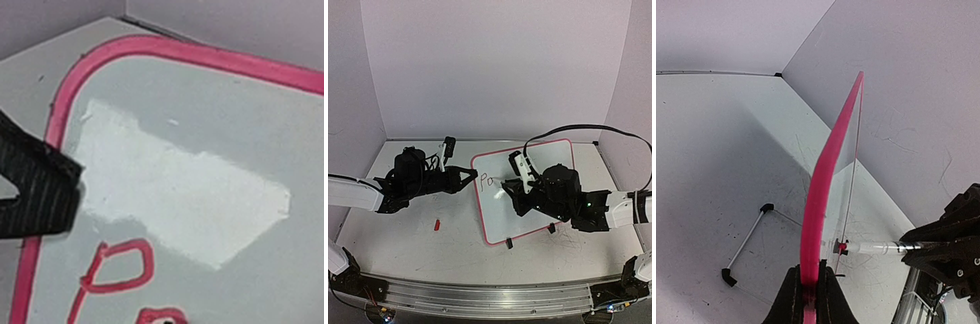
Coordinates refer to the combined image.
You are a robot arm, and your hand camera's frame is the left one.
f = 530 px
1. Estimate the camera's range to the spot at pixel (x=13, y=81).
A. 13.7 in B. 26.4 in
B.
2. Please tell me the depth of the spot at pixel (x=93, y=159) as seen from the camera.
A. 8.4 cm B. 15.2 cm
B.
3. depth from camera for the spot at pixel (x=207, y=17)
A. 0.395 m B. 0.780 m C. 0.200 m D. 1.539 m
B.
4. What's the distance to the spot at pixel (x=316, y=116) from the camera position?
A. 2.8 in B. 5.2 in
B.
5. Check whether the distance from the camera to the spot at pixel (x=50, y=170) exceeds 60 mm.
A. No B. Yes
B.
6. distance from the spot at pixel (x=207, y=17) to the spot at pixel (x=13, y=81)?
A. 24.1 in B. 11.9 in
B.
